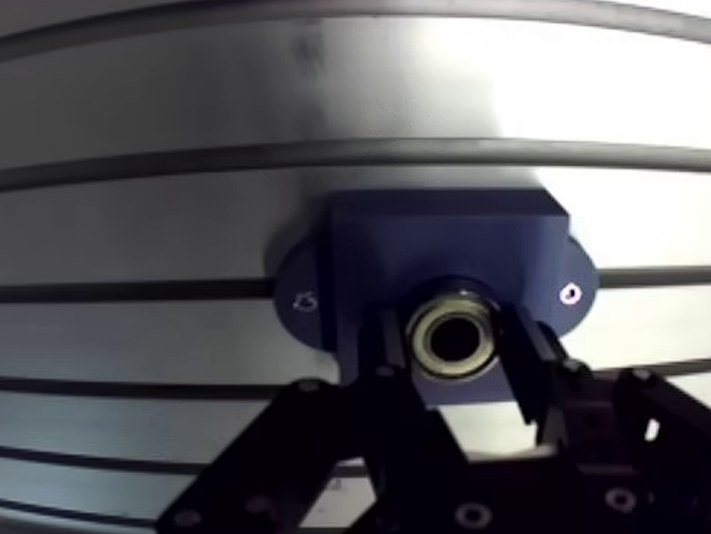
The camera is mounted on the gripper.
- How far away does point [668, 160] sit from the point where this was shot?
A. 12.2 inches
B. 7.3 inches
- B. 7.3 inches
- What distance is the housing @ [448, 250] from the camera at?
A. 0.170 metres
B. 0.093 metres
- A. 0.170 metres
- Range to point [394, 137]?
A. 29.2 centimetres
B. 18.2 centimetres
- B. 18.2 centimetres
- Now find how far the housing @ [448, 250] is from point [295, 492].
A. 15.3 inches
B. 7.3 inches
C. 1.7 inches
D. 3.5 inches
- D. 3.5 inches
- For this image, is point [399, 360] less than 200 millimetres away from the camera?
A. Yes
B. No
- A. Yes
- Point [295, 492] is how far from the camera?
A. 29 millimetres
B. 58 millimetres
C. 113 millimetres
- C. 113 millimetres
